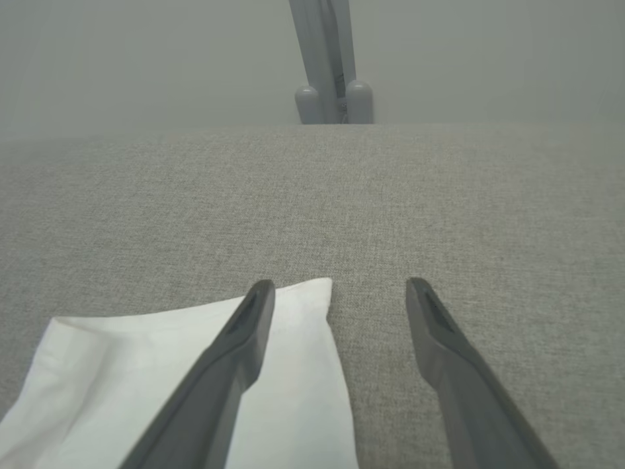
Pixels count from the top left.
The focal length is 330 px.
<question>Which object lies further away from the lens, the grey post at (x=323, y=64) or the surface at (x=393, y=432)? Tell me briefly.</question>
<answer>The grey post at (x=323, y=64) is deeper.</answer>
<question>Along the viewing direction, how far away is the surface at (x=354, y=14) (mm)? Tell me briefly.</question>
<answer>Around 390 millimeters.</answer>
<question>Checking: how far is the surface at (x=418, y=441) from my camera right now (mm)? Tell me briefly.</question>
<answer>109 millimeters, roughly.</answer>
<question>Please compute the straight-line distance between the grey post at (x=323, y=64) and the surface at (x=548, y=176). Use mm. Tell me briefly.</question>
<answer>It comes to 366 millimeters.</answer>
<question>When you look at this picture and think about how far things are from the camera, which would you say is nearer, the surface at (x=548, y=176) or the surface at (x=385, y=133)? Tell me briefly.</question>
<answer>The surface at (x=548, y=176), it seems.</answer>
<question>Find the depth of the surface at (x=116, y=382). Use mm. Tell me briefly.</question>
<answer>That's 132 millimeters.</answer>
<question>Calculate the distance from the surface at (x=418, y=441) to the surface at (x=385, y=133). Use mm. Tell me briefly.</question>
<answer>Approximately 181 millimeters.</answer>
